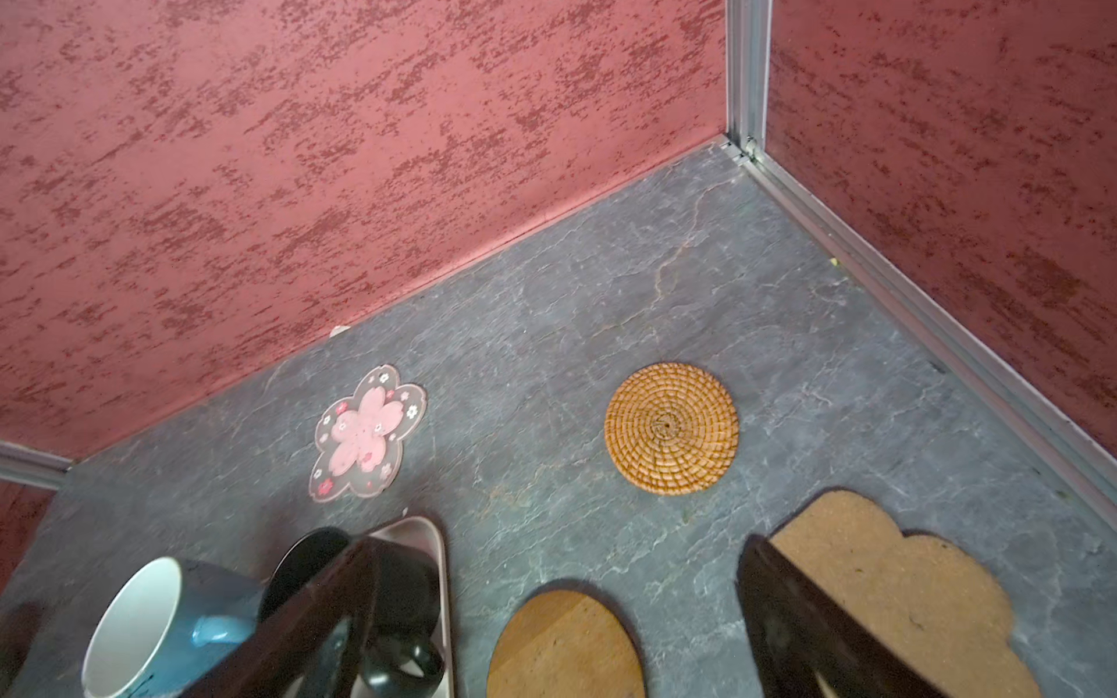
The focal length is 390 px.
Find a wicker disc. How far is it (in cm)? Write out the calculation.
Position in the image: (672, 434)
Opposite edges: (604, 428), (737, 428)
Span in the image = 737 - 604 = 133 px
Real span ~ 10.6 cm
Depth = focal length * real span / span in the image = 390 * 10.6 / 133 = 31.1 cm
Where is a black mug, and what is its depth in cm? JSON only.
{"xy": [409, 602], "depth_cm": 29.1}
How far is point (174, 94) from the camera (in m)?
0.358
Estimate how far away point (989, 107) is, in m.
0.250
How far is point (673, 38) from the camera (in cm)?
42.6
